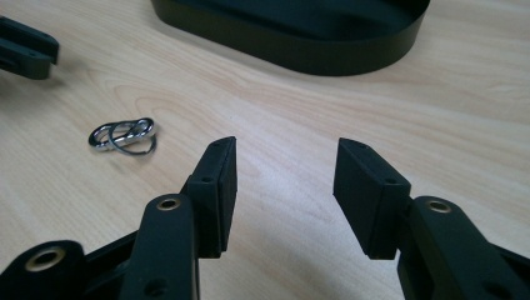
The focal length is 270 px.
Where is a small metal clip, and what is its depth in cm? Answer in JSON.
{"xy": [139, 129], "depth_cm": 18.4}
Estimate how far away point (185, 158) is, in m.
0.18
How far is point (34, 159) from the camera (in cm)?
18.8
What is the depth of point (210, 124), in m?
0.19
